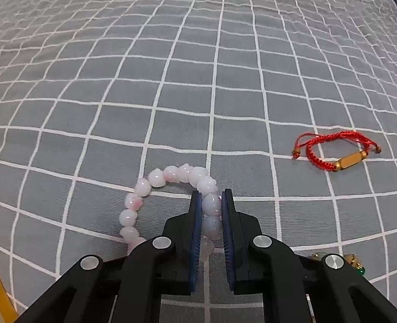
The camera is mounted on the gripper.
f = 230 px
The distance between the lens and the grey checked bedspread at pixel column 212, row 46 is 25.1 cm.
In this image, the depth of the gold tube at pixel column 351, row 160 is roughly 17.6 cm.
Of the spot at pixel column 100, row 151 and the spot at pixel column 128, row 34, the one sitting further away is the spot at pixel column 128, row 34.
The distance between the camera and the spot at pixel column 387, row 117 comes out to 21.8 cm.
